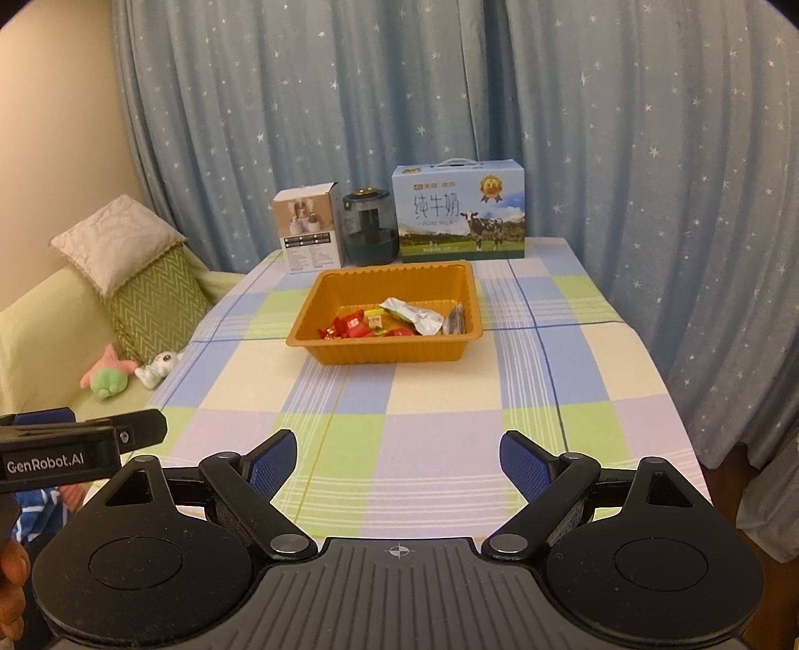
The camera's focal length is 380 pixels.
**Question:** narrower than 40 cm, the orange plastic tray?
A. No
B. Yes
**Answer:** B. Yes

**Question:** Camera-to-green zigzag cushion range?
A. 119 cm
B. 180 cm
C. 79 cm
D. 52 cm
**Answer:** A. 119 cm

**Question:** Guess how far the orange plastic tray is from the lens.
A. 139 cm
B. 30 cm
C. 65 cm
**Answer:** C. 65 cm

